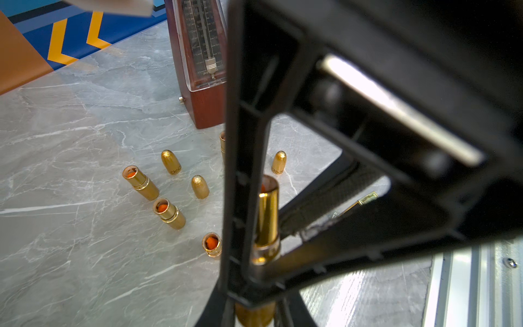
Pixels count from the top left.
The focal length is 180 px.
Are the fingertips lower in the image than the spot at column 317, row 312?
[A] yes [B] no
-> [B] no
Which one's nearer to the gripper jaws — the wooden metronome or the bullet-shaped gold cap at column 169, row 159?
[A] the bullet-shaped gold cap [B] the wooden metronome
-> [A] the bullet-shaped gold cap
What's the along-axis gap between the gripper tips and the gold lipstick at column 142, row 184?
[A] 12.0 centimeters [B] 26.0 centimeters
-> [A] 12.0 centimeters
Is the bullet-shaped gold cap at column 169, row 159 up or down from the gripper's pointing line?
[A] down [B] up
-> [A] down
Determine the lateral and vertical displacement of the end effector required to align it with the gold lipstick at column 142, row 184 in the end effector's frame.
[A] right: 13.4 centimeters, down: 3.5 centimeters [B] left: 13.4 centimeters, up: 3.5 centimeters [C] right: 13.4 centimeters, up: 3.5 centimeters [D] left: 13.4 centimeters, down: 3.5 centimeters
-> [D] left: 13.4 centimeters, down: 3.5 centimeters
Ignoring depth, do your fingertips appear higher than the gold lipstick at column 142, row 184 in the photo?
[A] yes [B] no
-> [B] no
